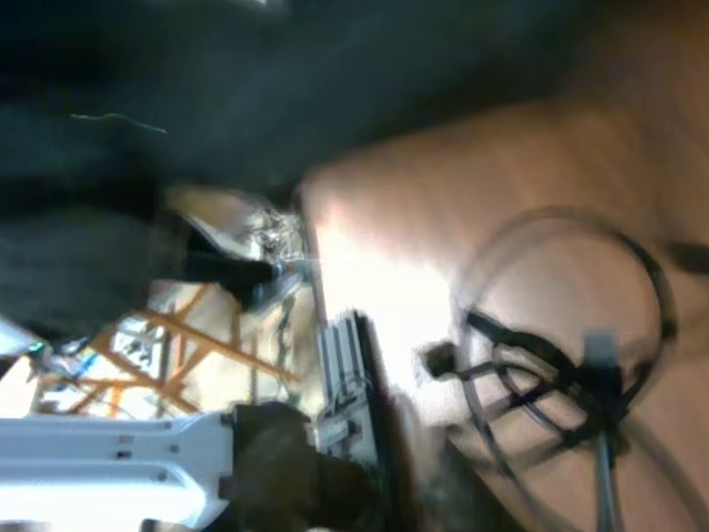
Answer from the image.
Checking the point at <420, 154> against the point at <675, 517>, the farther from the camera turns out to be the point at <420, 154>.
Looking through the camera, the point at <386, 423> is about 473 mm away.
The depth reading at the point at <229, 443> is 347 mm.
